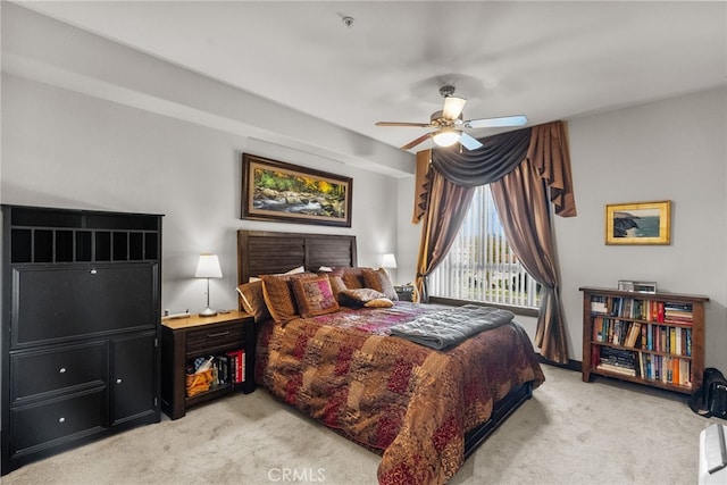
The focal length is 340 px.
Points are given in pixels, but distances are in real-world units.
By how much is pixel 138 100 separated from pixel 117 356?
203 centimetres

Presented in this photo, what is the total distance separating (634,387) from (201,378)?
411 cm

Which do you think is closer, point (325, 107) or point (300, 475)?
point (300, 475)

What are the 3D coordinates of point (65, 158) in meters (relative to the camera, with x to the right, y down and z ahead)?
(-2.29, -0.65, 2.64)

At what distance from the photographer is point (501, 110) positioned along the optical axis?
3656 mm

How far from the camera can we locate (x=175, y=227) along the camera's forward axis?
3.24m

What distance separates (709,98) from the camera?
10.5 feet

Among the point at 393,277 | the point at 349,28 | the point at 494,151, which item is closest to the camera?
the point at 349,28

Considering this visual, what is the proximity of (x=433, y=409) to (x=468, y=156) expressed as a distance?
11.8 ft

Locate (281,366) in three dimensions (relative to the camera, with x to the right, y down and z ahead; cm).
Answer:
(-71, 106, 296)

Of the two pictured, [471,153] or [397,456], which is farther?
[471,153]

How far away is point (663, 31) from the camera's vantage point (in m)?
2.30

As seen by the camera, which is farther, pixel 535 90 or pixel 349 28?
pixel 535 90

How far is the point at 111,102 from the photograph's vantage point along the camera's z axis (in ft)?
9.39

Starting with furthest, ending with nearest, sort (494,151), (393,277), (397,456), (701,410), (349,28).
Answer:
(393,277)
(494,151)
(701,410)
(349,28)
(397,456)

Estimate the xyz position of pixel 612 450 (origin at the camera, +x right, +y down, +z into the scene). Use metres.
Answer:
(1.71, 1.42, 2.36)

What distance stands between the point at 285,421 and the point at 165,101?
2790mm

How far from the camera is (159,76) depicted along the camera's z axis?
2.80m

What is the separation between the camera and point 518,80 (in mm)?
2996

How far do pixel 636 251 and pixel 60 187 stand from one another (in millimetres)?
5226

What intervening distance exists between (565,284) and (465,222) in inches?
60.0

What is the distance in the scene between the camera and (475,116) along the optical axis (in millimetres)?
3814

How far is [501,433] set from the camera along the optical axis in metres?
2.57
